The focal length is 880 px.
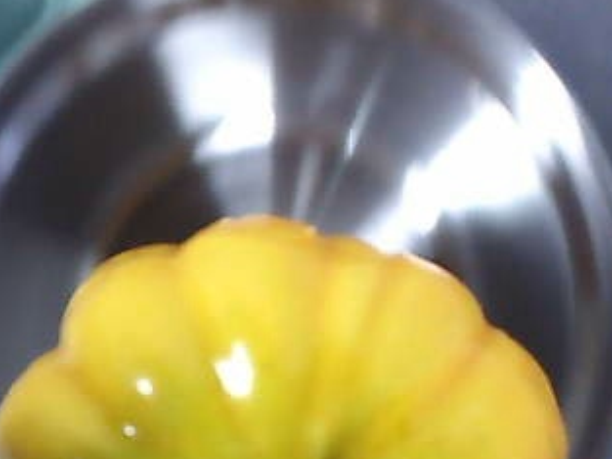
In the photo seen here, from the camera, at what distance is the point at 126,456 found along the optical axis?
0.096 meters

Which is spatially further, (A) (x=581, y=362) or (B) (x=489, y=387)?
(A) (x=581, y=362)

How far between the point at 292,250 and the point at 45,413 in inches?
1.36

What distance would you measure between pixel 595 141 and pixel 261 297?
0.384 feet

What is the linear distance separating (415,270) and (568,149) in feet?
0.303

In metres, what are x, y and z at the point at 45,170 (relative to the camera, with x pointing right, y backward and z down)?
(-0.063, -0.212, -0.014)

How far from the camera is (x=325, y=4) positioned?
20.2 cm

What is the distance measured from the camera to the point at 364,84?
0.691 ft

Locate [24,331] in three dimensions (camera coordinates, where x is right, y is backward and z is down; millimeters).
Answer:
(-70, -216, 25)

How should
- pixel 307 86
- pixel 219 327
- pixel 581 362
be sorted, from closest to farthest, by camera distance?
pixel 219 327 < pixel 581 362 < pixel 307 86

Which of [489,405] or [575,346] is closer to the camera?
[489,405]

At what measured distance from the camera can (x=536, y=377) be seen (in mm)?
109

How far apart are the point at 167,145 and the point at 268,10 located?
0.045 metres

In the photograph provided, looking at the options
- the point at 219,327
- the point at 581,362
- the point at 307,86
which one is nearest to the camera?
the point at 219,327

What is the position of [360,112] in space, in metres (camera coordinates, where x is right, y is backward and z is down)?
(0.013, -0.214, -0.028)

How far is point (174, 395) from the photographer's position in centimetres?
9.7

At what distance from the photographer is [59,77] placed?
20.0 cm

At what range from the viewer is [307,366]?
0.098 meters

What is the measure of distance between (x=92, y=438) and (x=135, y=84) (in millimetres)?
133

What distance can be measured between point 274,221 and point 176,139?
0.120 meters

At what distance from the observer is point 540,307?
191mm

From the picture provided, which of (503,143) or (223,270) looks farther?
(503,143)

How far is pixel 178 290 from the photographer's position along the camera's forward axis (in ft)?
0.337
